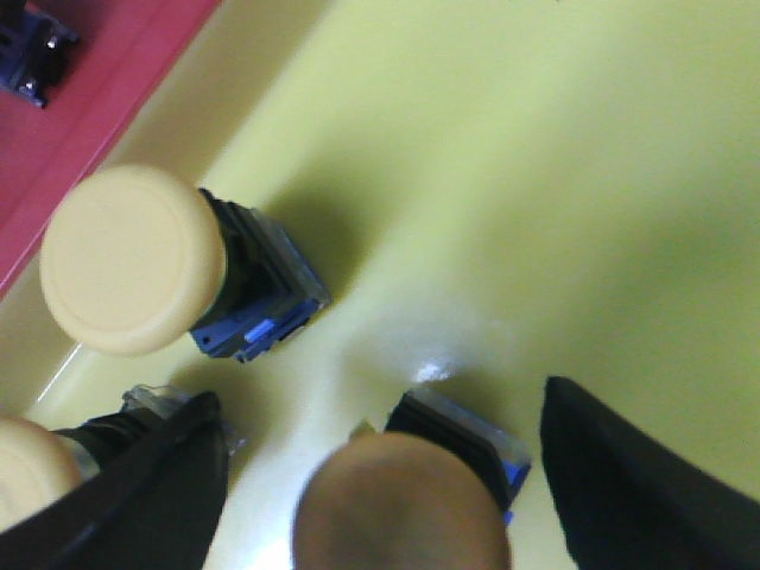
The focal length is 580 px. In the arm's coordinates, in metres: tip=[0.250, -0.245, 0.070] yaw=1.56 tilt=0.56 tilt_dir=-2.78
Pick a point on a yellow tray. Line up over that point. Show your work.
Yellow tray: pixel (570, 166)
Where the gripper would land: (391, 431)
Gap right in the picture ≈ 0.042 m
Gap up in the picture ≈ 0.069 m
Picture right, in the arm's axes = (cos(yaw), sin(yaw)) = (cos(1.56), sin(1.56)) = (0.011, 1.000)
Picture up, in the arm's axes = (-sin(yaw), cos(yaw)) = (-1.000, 0.011)
Move = gap right × picture right + gap up × picture up = 0.042 × (0.011, 1.000) + 0.069 × (-1.000, 0.011) = (-0.069, 0.043) m
Target = tip + move = (0.250, -0.245) + (-0.069, 0.043) = (0.181, -0.202) m
Length of the move = √((-0.069)² + 0.043²) = 0.081 m
Lined up already (within 0.02 m)? 0.081 ≥ 0.02, so no
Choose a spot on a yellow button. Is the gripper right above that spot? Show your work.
Yellow button: pixel (404, 505)
Where the gripper would land: (391, 431)
Gap right in the picture ≈ 0.006 m
Gap up in the picture ≈ -0.009 m
Picture right, in the arm's axes = (cos(yaw), sin(yaw)) = (cos(1.56), sin(1.56)) = (0.011, 1.000)
Picture up, in the arm's axes = (-sin(yaw), cos(yaw)) = (-1.000, 0.011)
Move = gap right × picture right + gap up × picture up = 0.006 × (0.011, 1.000) + (-0.009) × (-1.000, 0.011) = (0.009, 0.006) m
Target = tip + move = (0.250, -0.245) + (0.009, 0.006) = (0.259, -0.239) m
Length of the move = √(0.009² + 0.006²) = 0.011 m
Lined up (within 0.02 m)? 0.011 < 0.02, so yes
